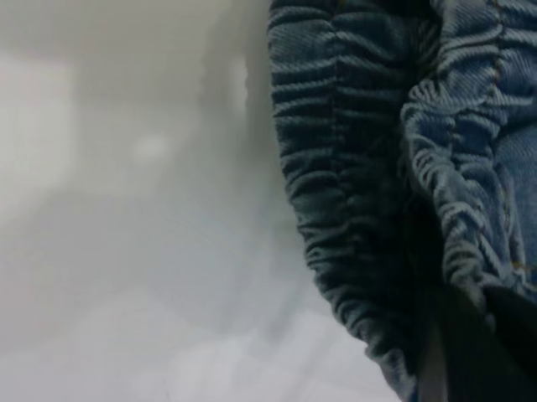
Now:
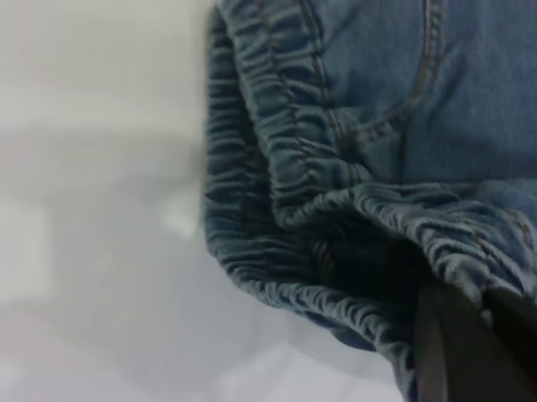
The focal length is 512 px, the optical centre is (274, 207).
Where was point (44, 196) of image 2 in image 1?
out of view
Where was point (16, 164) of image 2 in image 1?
out of view
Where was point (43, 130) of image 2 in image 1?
out of view
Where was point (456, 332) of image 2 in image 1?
on the gripper
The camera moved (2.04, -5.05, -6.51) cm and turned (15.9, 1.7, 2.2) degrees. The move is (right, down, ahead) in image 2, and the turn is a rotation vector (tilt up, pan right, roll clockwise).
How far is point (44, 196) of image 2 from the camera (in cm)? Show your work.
In image 1: out of view, so can't triangulate
Depth by eye ≈ 21.9 cm
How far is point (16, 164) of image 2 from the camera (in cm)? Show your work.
In image 1: out of view, so can't triangulate
Depth by eye ≈ 21.5 cm
